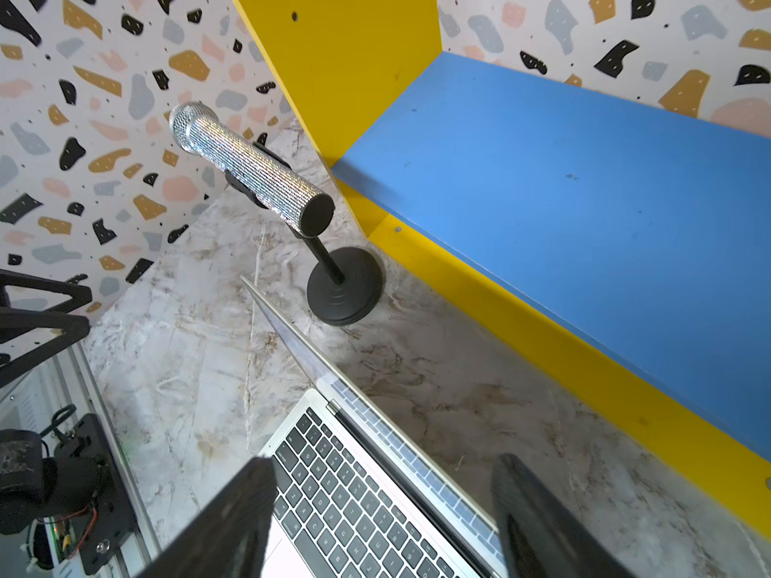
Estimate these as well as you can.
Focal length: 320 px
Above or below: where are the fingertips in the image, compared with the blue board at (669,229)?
Below.
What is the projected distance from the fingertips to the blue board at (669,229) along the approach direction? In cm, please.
16.6 centimeters.
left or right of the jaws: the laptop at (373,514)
Left.
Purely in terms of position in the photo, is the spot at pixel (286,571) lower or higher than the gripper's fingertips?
Lower.
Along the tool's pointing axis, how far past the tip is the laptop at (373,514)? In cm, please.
14.1 centimeters.
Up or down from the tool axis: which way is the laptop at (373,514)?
Down.
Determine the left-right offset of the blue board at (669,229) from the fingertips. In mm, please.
204 millimeters right.
